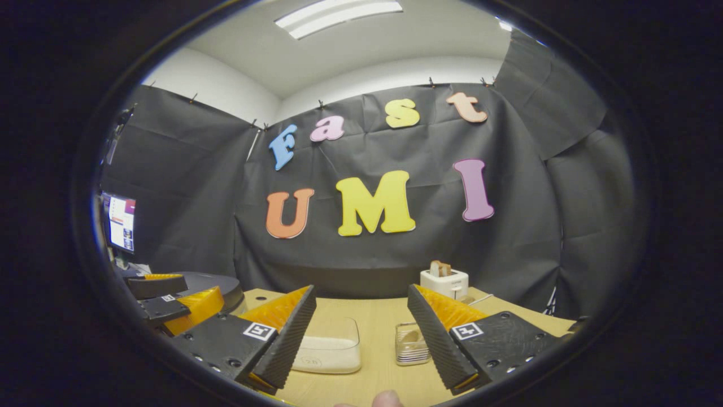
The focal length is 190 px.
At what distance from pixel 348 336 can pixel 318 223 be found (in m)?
0.623

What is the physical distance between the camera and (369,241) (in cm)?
81.0

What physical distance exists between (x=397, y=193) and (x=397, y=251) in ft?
0.949

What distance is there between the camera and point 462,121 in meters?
0.753

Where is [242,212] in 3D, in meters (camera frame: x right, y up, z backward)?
(-0.764, 0.055, -1.033)

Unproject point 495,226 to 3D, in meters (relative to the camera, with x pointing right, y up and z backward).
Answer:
(0.586, -0.033, -0.642)

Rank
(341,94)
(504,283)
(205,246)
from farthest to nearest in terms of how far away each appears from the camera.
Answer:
(341,94) > (205,246) > (504,283)

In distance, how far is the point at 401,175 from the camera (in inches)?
32.16

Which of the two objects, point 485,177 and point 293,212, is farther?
point 293,212

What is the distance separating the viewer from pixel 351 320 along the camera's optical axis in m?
0.554

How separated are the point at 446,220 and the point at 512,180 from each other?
0.420 meters

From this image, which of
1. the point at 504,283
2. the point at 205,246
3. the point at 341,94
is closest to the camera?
the point at 504,283

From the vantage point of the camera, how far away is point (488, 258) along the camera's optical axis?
643 millimetres

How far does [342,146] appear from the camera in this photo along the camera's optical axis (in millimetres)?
979

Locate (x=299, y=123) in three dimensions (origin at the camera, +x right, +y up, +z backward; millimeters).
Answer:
(-455, 829, -1175)

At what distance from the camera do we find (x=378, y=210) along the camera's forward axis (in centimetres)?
82.4

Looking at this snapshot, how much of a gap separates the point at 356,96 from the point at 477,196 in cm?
110.6

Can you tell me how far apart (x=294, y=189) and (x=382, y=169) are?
1.715ft

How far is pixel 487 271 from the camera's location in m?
0.642

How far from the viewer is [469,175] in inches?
27.52

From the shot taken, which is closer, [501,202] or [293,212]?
[501,202]

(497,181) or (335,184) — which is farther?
(335,184)

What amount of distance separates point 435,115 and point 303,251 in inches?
43.66
